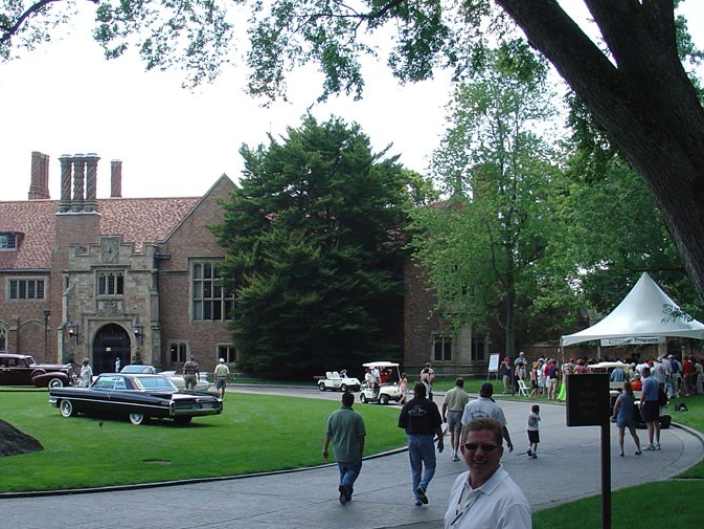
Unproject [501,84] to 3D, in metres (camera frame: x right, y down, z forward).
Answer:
(7.26, -8.74, 45.92)

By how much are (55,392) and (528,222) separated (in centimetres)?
2633

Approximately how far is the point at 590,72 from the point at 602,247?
23.9 metres

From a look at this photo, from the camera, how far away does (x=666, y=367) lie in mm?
30731

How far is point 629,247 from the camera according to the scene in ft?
108

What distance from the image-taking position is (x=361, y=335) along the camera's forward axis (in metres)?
51.5

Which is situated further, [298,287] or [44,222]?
[44,222]

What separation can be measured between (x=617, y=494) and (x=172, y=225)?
50.7 meters

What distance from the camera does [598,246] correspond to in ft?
109

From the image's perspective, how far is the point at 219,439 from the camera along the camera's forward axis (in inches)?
838

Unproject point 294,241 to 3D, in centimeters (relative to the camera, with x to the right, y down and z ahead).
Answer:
(-313, -124, 4977)

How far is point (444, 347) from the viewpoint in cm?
5428

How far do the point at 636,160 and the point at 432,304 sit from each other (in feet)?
145

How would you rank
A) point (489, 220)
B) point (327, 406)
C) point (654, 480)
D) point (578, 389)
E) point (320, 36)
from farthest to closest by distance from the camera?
1. point (489, 220)
2. point (327, 406)
3. point (320, 36)
4. point (654, 480)
5. point (578, 389)

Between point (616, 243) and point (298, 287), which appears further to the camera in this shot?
point (298, 287)

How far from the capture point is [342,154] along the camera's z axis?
52153 mm

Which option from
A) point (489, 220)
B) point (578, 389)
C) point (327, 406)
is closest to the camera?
point (578, 389)

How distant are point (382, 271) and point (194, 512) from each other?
4002cm

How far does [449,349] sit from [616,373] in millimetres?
22798

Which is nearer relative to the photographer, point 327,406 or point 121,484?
point 121,484

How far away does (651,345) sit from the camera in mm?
48935

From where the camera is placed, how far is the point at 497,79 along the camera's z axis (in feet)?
151

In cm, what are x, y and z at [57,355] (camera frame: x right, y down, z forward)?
(-1859, 572, 5669)
